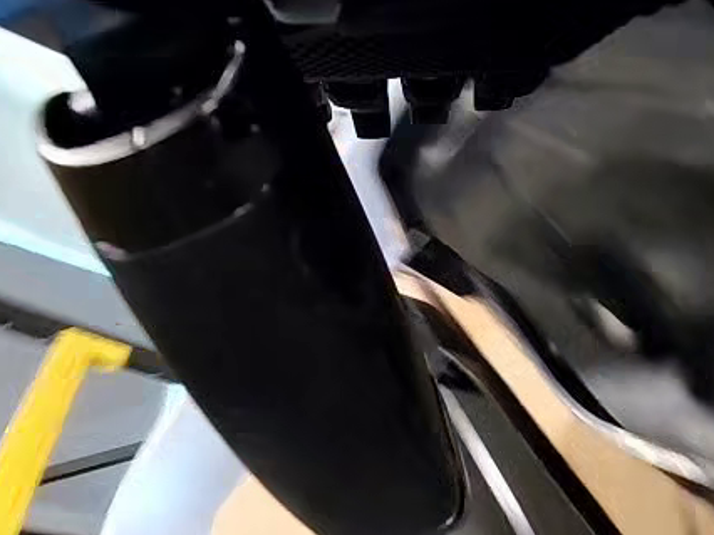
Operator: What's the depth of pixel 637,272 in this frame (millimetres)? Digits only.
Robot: 151
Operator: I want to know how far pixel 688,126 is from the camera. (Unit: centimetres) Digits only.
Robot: 15.1
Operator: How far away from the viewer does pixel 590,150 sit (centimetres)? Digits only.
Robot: 17.5
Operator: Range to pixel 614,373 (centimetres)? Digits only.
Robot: 14.6
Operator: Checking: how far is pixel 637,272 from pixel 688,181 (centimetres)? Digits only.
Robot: 3.1
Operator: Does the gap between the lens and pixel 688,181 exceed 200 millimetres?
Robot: no
